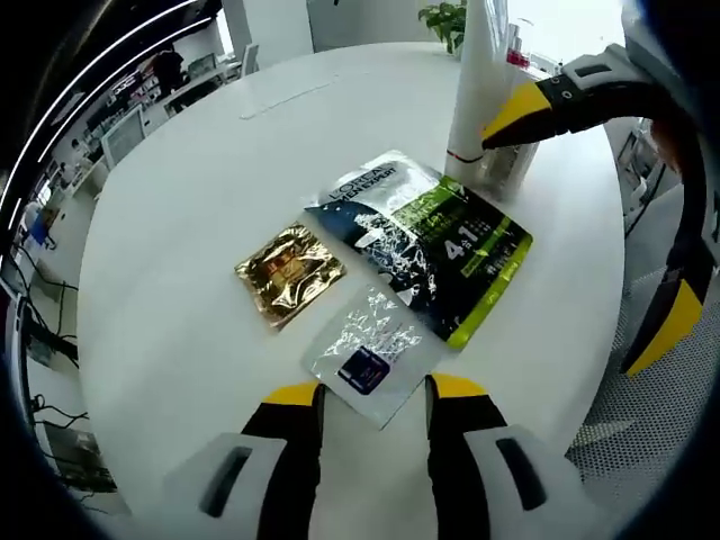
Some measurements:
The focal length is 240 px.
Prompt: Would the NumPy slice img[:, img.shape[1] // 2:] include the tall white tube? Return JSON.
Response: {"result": "yes"}

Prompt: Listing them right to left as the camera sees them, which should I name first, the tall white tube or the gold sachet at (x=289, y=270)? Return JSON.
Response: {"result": "the tall white tube"}

